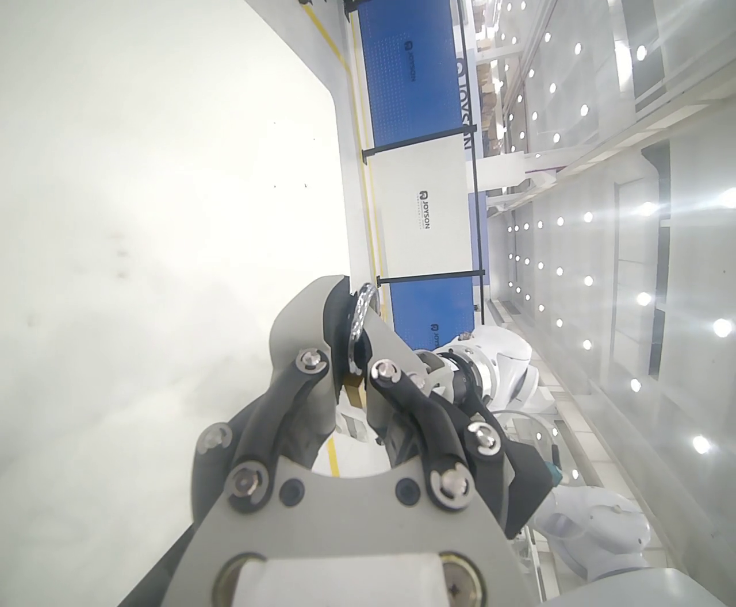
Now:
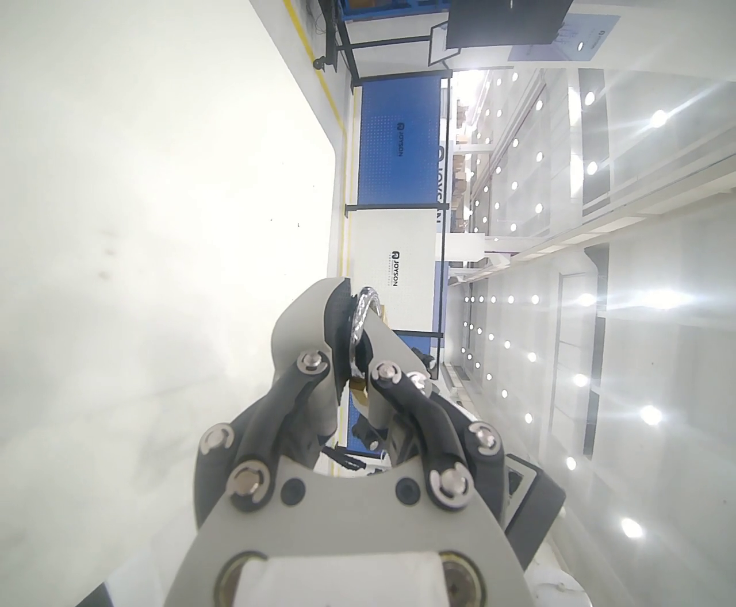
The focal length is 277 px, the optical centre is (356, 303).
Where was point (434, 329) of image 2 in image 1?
[475, 266]
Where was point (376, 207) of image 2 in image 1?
[395, 146]
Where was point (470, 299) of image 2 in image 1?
[514, 228]
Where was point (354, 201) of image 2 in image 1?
[371, 144]
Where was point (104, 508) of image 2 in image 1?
[174, 469]
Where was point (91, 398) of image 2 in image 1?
[140, 382]
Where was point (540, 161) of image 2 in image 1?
[579, 54]
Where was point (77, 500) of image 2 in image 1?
[149, 466]
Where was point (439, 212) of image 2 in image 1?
[467, 137]
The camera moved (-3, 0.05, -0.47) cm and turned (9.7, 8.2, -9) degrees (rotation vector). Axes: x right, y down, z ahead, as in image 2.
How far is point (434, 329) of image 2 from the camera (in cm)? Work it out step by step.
In image 1: (475, 266)
Lens distortion: small
Without the rotation = (475, 266) rotated by (-9.7, -8.2, 9) degrees = (431, 329)
Shift in x = 431 - 434 = -3 px, too small to triangulate
Estimated depth ≈ 322.7 cm
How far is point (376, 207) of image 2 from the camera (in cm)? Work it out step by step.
In image 1: (395, 146)
Lens distortion: small
Without the rotation = (395, 146) rotated by (-9.7, -8.2, 9) degrees = (372, 209)
Shift in x = 372 - 376 = -4 px, too small to triangulate
Estimated depth ≈ 329.9 cm
